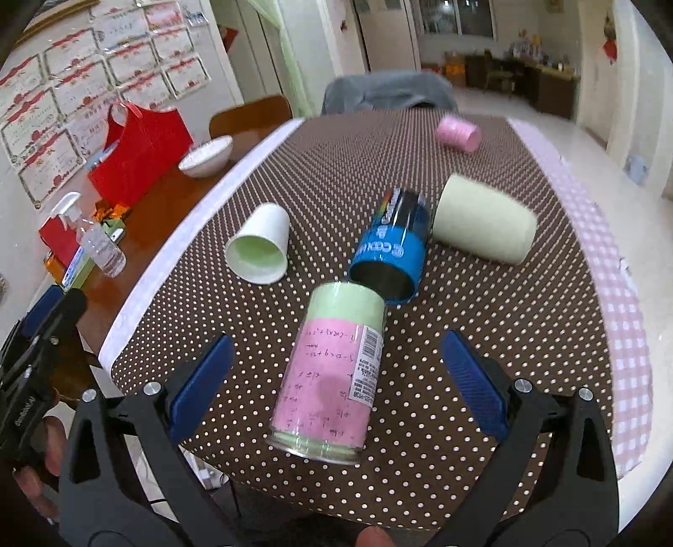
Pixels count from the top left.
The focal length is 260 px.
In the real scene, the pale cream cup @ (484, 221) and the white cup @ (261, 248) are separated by 25 centimeters, point to point.
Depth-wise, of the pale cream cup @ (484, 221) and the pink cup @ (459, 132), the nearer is the pale cream cup.
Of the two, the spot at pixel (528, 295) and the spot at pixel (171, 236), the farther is the spot at pixel (171, 236).
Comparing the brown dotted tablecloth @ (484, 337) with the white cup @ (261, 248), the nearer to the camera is the brown dotted tablecloth.
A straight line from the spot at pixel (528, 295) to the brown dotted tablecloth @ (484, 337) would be 7 centimeters long.
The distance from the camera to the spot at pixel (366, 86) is 81 centimeters.
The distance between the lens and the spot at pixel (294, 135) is 63 centimeters.
